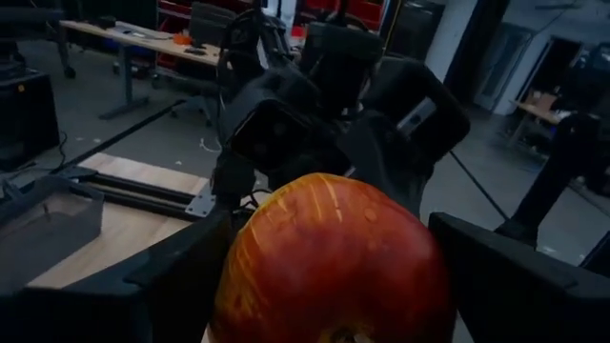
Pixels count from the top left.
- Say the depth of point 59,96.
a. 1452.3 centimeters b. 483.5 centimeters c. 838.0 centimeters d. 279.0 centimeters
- d.
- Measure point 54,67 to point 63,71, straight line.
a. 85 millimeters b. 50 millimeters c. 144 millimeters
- c.
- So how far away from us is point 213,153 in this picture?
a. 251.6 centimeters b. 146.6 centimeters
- a.
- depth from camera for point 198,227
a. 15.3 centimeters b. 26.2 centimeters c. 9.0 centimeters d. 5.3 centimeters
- c.
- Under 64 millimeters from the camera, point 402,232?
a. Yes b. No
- b.
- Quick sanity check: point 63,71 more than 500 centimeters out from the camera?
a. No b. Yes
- a.
